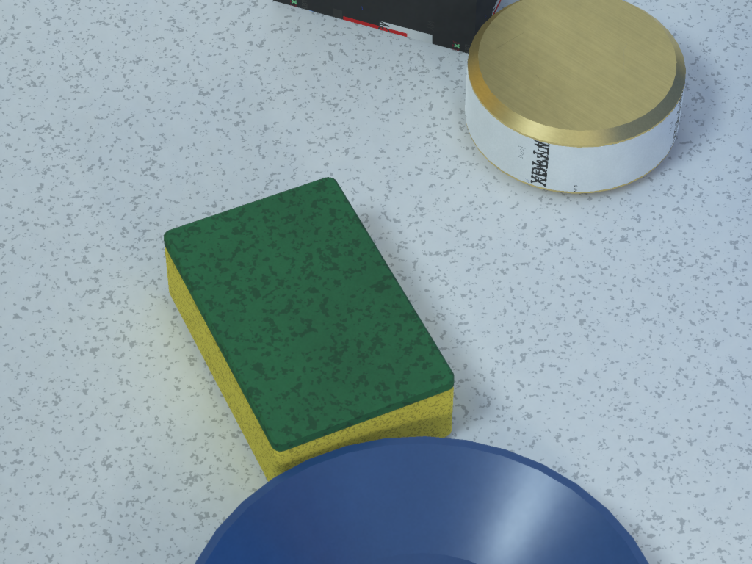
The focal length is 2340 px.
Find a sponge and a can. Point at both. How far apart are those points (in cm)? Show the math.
Sponge: pixel (306, 327), depth ≈ 82.1 cm
Can: pixel (574, 93), depth ≈ 89.4 cm
Offset across the image ≈ 13.4 cm
Depth offset = 89.4 - 82.1 = 7.3 cm
Total distance = √(offset across the image² + depth offset²) = √(13.4² + 7.3²) = 15.3 cm
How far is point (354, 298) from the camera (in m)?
0.830
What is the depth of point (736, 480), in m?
0.822
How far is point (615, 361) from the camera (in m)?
0.856
